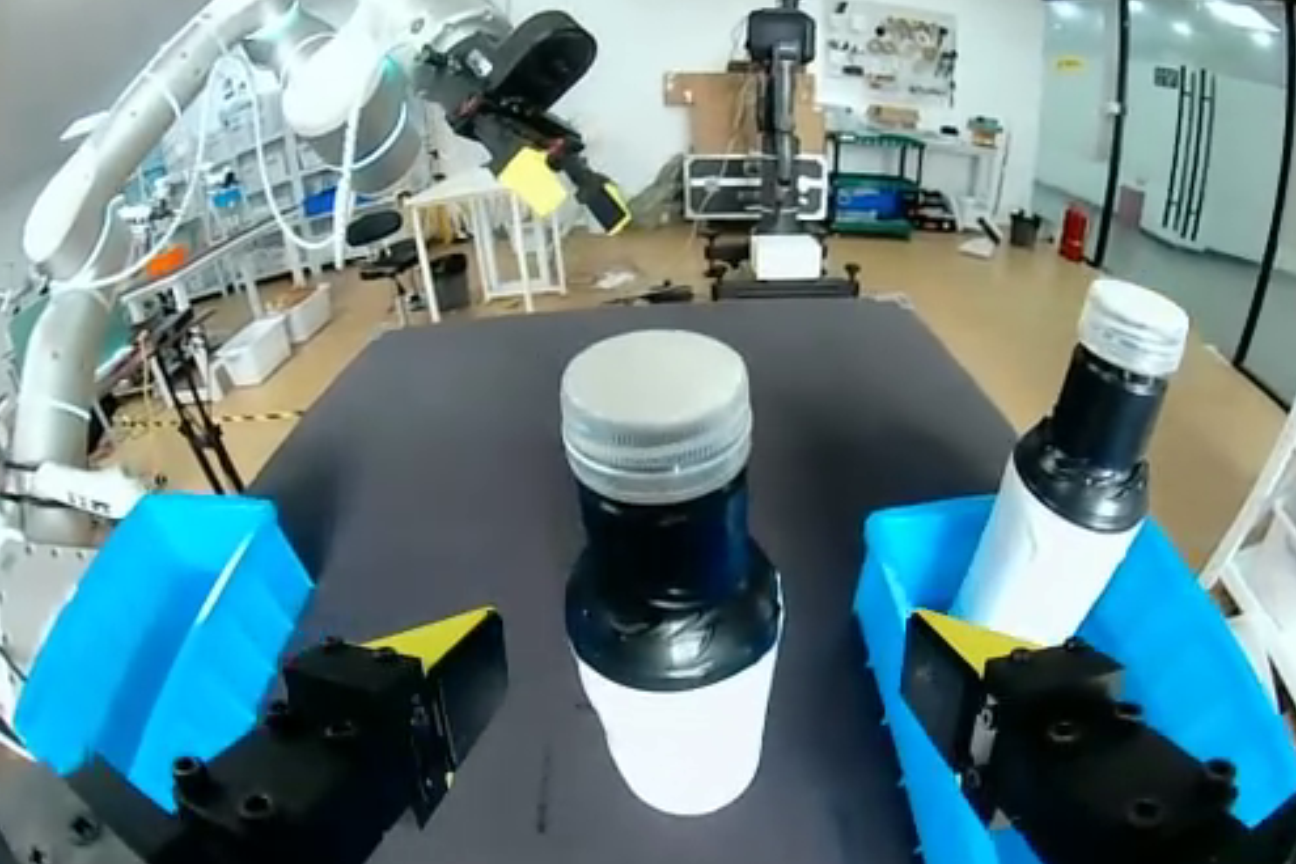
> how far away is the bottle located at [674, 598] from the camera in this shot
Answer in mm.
It's roughly 125 mm from the lens.
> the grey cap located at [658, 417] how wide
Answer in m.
About 0.04 m.
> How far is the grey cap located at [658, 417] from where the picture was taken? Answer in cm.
About 10 cm from the camera.
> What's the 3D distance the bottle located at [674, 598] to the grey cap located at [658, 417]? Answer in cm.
Around 5 cm.
